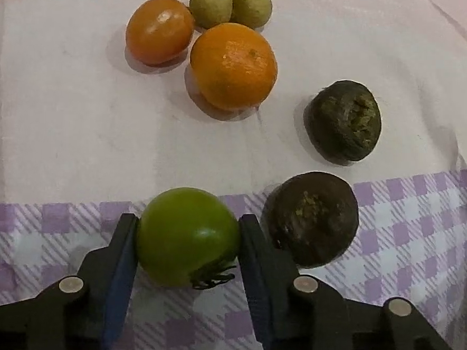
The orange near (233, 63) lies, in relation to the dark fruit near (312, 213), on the left side of it in the image.
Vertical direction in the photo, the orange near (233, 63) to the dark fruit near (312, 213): down.
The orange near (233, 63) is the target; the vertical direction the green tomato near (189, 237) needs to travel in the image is up.
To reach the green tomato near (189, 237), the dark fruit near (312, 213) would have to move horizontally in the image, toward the left.
